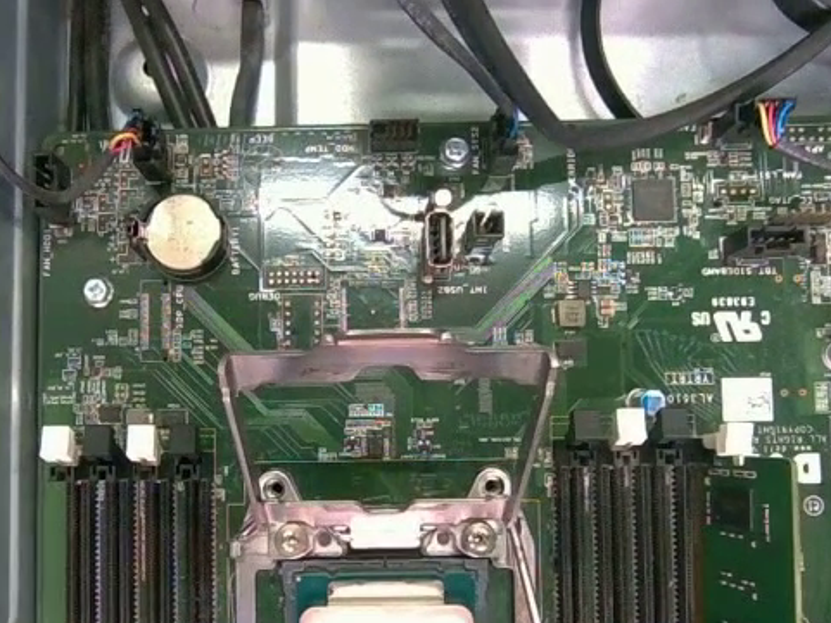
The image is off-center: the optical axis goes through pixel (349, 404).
<question>What is the position of the chip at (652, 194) in centimetres, measured from the camera along the axes x right, y down, z forward?</question>
<answer>(7.9, -5.5, 17.9)</answer>
